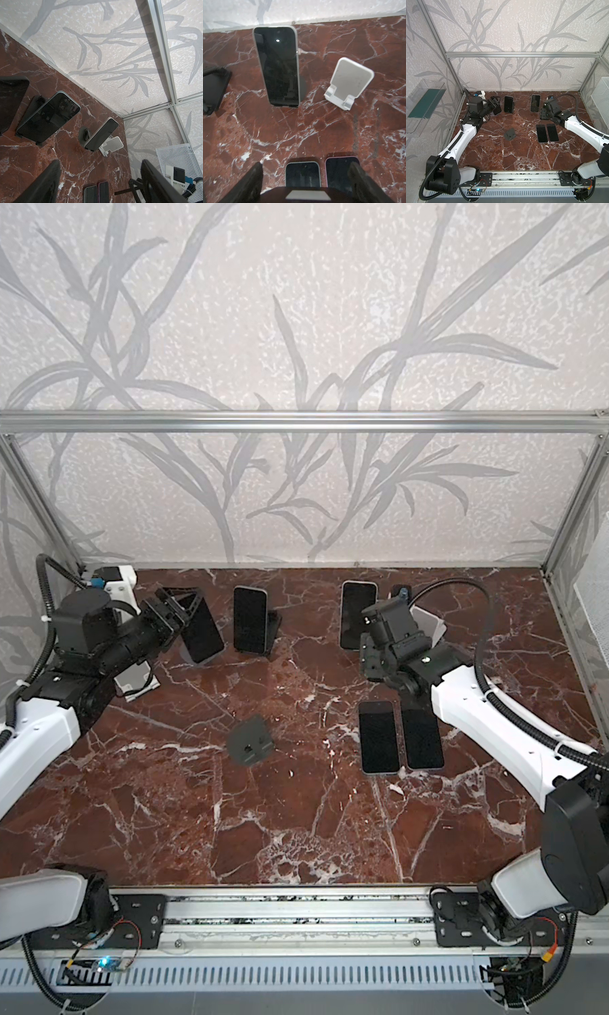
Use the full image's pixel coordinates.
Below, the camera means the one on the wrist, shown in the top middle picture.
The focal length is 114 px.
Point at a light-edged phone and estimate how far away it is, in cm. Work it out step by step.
Location: (277, 67)
Edge pixels: (274, 26), (280, 106)
Span in pixels = √((280 - 274)² + (106 - 26)²) = 80 px
Actual span ≈ 14.4 cm
Distance = focal length × actual span / span in pixels = 114 × 14.4 / 80 = 20.5 cm
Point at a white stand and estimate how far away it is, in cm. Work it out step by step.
Location: (350, 82)
Edge pixels: (331, 77), (362, 92)
Span in pixels = √((362 - 331)² + (92 - 77)²) = 34 px
Actual span ≈ 6.7 cm
Distance = focal length × actual span / span in pixels = 114 × 6.7 / 34 = 22.5 cm
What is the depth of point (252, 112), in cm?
29.2
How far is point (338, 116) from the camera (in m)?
0.27
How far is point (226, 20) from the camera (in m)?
0.39
